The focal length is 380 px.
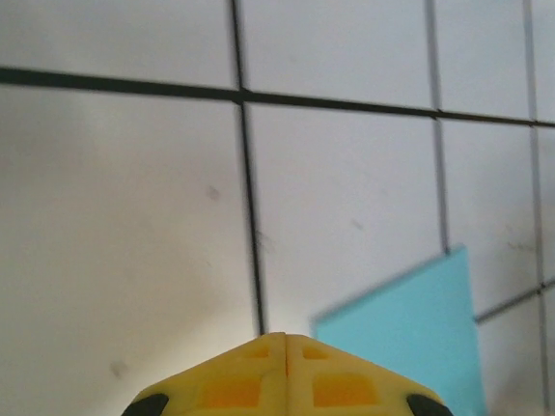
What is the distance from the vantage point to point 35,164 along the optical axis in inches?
3.26

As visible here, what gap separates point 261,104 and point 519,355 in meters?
0.207

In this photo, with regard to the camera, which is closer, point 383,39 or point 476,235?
point 383,39

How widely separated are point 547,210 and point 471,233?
0.303 ft

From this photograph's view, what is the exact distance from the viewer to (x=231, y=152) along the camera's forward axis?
11.0 centimetres

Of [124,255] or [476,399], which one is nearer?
[124,255]

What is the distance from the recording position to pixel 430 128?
16.7 cm

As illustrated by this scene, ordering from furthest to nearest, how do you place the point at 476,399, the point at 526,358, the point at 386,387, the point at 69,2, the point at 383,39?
the point at 526,358
the point at 476,399
the point at 383,39
the point at 69,2
the point at 386,387

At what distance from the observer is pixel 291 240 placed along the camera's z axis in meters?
0.122

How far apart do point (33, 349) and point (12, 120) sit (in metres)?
0.050

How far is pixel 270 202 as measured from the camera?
11.8cm

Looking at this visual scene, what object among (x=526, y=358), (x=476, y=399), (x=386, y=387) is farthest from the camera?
(x=526, y=358)

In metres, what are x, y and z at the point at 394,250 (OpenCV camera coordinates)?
(0.046, 0.017, 0.151)

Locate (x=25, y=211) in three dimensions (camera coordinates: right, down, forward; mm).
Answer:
(-54, 1, 82)

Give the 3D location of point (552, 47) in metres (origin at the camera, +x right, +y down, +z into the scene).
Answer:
(0.176, -0.102, 0.244)

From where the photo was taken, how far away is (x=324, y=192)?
131 mm

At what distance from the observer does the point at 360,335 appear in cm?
14.0

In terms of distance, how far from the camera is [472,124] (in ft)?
0.613

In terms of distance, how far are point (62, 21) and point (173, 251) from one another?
0.059 metres

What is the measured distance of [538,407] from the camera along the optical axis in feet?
0.741

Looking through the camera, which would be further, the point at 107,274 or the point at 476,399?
the point at 476,399
